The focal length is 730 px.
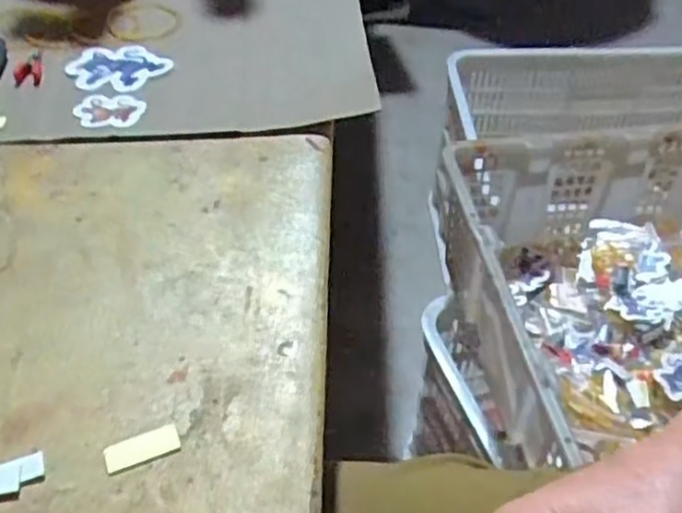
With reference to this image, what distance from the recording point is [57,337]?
32.1 cm

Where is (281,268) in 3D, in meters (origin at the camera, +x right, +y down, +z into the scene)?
(-0.029, 0.006, 0.353)

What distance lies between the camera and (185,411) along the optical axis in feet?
0.97

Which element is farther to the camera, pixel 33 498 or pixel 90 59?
pixel 90 59

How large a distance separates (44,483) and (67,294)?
0.10 meters

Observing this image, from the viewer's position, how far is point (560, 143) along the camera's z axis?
84.8cm

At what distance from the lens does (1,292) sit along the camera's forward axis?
0.34 metres

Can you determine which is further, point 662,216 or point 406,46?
point 406,46

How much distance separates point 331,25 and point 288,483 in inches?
12.74

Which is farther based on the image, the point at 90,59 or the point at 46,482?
the point at 90,59

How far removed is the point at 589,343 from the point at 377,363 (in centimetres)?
44.7

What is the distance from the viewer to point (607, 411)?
74.2cm

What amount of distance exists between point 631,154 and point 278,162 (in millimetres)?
615

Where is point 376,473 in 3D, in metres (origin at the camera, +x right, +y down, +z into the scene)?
(0.019, 0.118, 0.396)

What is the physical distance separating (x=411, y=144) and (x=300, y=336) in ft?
4.19

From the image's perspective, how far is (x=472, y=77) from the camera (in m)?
1.24

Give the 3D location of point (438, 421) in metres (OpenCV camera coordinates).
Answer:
(0.127, 0.215, 0.950)

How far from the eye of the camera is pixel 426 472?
0.40 m

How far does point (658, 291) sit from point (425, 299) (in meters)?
0.50

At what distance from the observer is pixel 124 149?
1.324ft

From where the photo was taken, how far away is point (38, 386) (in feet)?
0.99

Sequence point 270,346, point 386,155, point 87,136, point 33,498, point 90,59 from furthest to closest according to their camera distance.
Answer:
1. point 386,155
2. point 90,59
3. point 87,136
4. point 270,346
5. point 33,498

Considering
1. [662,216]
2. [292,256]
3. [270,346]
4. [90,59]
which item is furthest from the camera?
[662,216]
